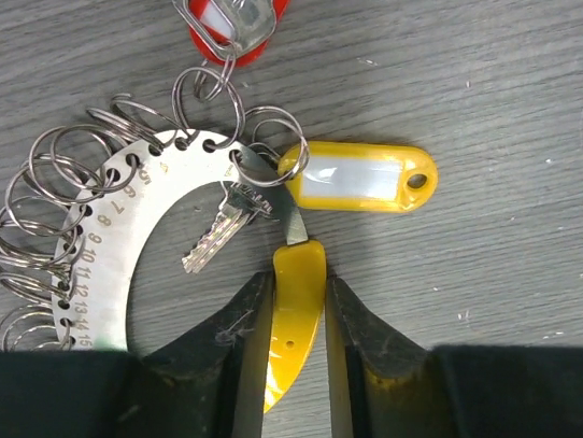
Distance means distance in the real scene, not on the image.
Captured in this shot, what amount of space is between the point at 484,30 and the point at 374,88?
0.033 metres

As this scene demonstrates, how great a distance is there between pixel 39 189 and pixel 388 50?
113 millimetres

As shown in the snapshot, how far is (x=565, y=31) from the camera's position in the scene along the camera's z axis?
0.372 feet

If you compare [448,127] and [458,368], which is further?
[448,127]

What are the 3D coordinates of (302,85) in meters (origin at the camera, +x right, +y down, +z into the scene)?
(0.003, -0.038, 0.120)

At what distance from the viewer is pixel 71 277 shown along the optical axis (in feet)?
0.483

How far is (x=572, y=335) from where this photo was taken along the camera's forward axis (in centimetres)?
15.9

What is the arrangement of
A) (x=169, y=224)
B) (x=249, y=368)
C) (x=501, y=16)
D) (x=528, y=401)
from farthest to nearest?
(x=169, y=224) > (x=501, y=16) > (x=249, y=368) > (x=528, y=401)

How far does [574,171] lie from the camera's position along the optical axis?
130 mm

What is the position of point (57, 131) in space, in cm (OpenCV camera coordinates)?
(-6.9, -2.6, 12.7)

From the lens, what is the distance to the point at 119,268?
145 mm

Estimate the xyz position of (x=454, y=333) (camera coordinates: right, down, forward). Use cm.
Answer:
(6.3, 4.4, 15.9)

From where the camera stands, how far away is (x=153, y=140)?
0.126 meters

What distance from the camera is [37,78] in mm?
120

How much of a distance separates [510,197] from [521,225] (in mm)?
12

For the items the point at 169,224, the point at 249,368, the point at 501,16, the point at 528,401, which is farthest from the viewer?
the point at 169,224

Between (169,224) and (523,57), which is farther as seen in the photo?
(169,224)

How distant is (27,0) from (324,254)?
108mm

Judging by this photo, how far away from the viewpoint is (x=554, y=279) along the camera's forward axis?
148 mm

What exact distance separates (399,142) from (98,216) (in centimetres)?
9.7

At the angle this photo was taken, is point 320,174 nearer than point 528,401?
No

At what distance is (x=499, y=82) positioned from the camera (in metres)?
0.119

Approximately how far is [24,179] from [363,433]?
0.415ft
